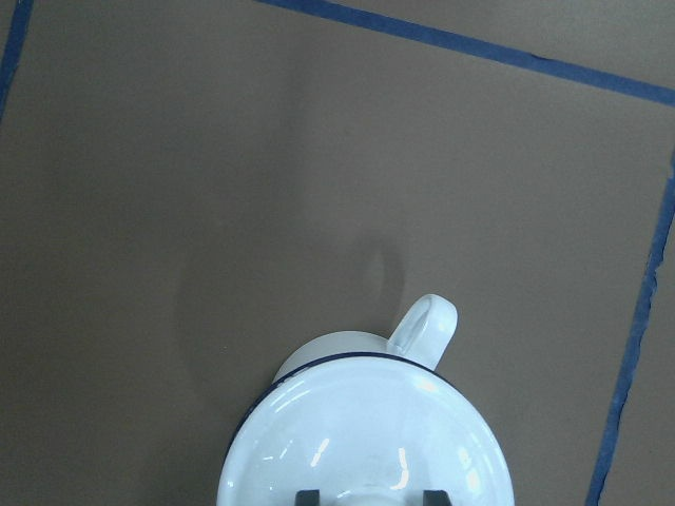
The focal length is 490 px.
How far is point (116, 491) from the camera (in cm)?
28.8
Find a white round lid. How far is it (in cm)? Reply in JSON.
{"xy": [404, 447], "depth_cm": 17.7}
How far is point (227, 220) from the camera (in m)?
0.289
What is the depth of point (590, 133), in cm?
29.4
